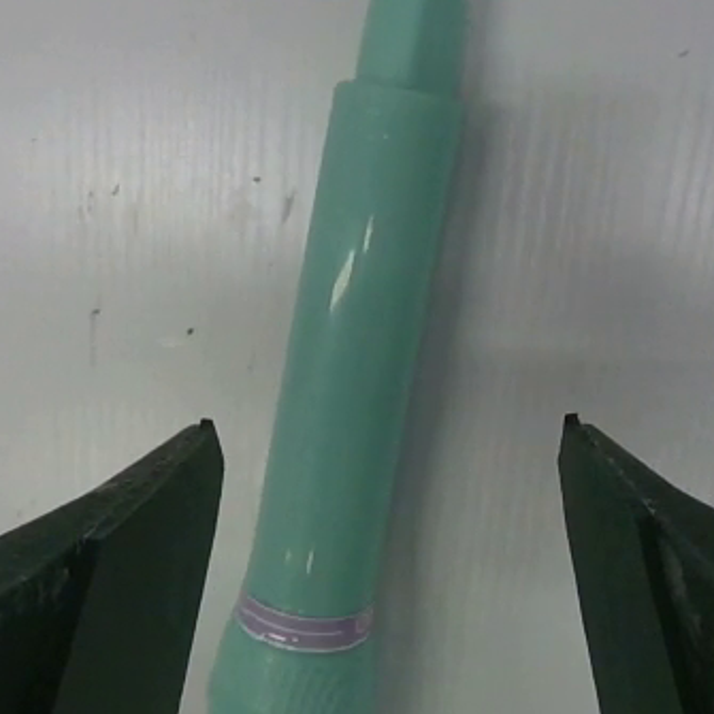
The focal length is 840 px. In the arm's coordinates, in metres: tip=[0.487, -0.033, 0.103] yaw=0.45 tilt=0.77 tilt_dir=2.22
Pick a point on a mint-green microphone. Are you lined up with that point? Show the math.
Mint-green microphone: pixel (293, 683)
Spot straight below the gripper: (462, 364)
Gap right in the image: about -0.038 m
Gap up in the image: about -0.077 m
Image right, in the arm's axes = (cos(yaw), sin(yaw)) = (cos(0.45), sin(0.45)) = (0.900, 0.435)
Image up, in the arm's axes = (-sin(yaw), cos(yaw)) = (-0.435, 0.900)
Move = gap right * image right + gap up * image up = -0.038 * (0.900, 0.435) + (-0.077) * (-0.435, 0.900) = (-0.001, -0.086) m
Target = tip + move = (0.487, -0.033) + (-0.001, -0.086) = (0.486, -0.119) m
Distance to move = sqrt((-0.001)^2 + (-0.086)^2) = 0.086 m
Lined up (within 0.02 m)? 0.086 >= 0.02, so no
